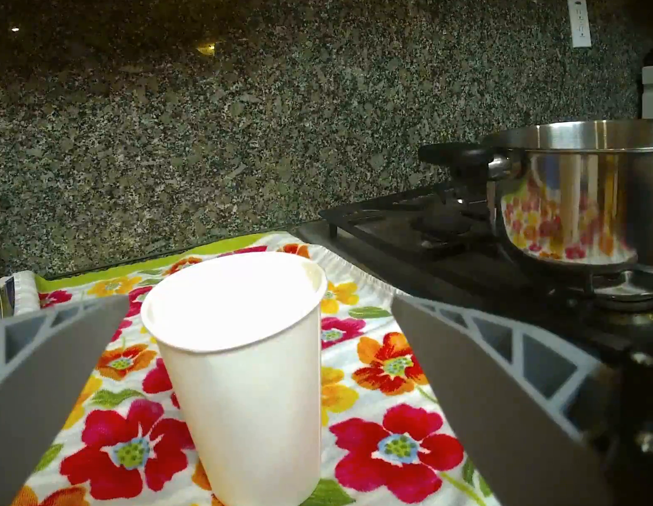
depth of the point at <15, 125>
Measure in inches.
18.1 inches
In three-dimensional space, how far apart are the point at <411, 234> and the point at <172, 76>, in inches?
15.6 inches
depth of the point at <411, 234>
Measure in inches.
20.2 inches
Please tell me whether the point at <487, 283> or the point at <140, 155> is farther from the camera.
the point at <140, 155>
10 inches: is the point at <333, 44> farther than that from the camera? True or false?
true
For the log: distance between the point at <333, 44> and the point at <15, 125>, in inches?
19.6 inches
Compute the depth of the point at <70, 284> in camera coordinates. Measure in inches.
19.8 inches
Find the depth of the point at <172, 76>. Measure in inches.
20.8 inches
